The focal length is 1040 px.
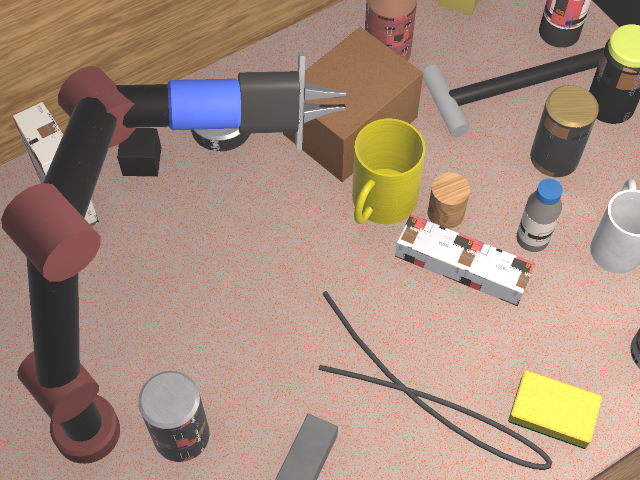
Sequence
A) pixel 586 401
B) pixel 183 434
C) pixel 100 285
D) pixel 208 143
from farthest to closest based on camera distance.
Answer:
pixel 208 143
pixel 100 285
pixel 586 401
pixel 183 434

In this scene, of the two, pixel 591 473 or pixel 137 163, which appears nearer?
pixel 591 473

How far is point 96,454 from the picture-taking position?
1.18 m

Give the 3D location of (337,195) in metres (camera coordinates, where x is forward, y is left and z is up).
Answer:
(1.384, -0.023, 0.059)

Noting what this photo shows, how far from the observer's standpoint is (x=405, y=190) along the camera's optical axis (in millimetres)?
1299

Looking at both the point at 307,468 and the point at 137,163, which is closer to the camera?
the point at 307,468

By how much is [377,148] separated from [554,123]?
227 mm

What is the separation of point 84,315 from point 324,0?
2.500 ft

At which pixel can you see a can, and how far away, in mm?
(174, 415), 1103 mm

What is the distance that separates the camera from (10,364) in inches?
49.75

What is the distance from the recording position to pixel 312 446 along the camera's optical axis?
1.18 meters

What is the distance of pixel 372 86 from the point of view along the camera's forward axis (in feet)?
4.43

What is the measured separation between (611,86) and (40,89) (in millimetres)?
826

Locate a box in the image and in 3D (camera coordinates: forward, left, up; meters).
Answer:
[366,100], at (1.338, -0.060, 0.180)

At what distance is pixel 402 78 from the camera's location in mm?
1356

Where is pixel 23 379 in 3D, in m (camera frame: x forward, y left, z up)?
(1.068, 0.305, -0.143)

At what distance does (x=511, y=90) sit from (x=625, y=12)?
32.9cm

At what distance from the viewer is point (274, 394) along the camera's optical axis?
1.24 meters

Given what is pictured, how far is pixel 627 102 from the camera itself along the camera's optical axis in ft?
4.57
